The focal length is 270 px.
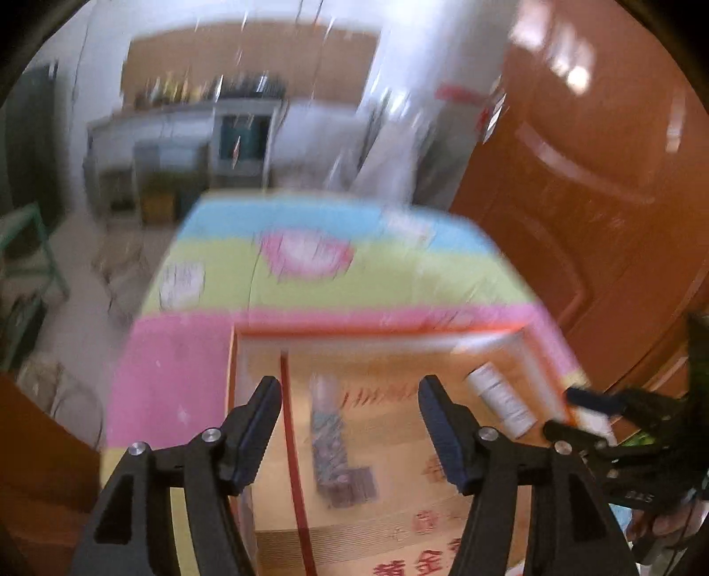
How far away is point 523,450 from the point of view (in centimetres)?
6.6

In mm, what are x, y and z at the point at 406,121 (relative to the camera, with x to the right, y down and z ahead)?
(268, -935, 1095)

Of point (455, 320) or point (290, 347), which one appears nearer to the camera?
point (290, 347)

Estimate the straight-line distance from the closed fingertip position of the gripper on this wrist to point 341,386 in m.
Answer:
0.08

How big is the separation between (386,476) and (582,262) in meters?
0.64

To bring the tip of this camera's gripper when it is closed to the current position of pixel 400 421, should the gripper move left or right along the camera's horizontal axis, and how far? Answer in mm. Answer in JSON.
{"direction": "right", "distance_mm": 36}

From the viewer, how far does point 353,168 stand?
1.08m

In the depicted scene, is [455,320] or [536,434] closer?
[536,434]

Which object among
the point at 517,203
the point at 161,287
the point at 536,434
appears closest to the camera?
the point at 536,434

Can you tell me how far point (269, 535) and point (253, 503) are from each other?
0.076ft

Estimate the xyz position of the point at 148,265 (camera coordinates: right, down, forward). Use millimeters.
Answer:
(-1053, -230, 1103)

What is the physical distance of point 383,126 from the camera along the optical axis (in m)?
1.23

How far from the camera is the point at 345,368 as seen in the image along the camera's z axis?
0.22m

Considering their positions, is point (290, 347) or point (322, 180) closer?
point (290, 347)

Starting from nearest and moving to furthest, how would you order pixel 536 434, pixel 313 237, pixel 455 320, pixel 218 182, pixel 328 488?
pixel 328 488
pixel 536 434
pixel 455 320
pixel 313 237
pixel 218 182

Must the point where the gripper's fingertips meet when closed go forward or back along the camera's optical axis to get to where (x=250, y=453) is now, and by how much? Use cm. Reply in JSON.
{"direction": "back", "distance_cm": 5.8}

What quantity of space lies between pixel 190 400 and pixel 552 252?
76.9 centimetres

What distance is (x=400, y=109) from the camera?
1.53 meters

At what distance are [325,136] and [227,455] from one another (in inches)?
75.56

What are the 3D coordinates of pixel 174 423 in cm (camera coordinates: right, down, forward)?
(-12.3, 7.9, 14.7)

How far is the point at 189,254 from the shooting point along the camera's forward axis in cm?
27.6

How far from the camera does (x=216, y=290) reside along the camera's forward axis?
0.808 ft

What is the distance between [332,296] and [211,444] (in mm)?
221

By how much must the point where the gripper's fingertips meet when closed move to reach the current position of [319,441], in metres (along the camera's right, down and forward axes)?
(-0.019, 0.044, 0.018)

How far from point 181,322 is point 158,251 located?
1373 mm

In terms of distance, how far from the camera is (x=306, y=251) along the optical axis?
0.33 meters

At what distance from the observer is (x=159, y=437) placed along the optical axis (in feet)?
0.45
